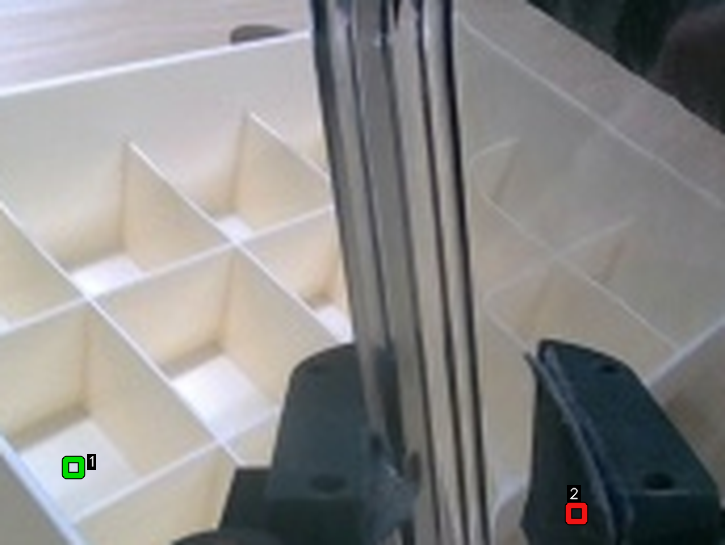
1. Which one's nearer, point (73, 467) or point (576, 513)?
point (576, 513)
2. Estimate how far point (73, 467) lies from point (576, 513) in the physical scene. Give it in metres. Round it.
0.23
